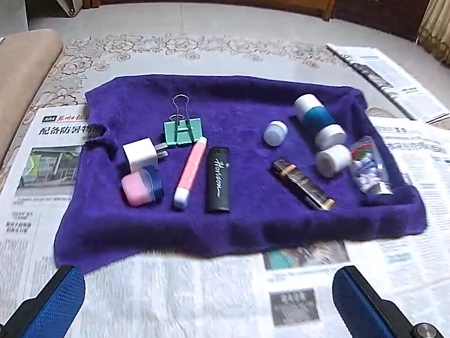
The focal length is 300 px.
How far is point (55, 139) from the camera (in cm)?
32.2
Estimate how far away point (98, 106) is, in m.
0.317
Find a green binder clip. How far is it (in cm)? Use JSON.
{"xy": [183, 129], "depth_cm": 31.8}
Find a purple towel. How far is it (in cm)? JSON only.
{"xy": [99, 230], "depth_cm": 22.3}
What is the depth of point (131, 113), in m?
0.341
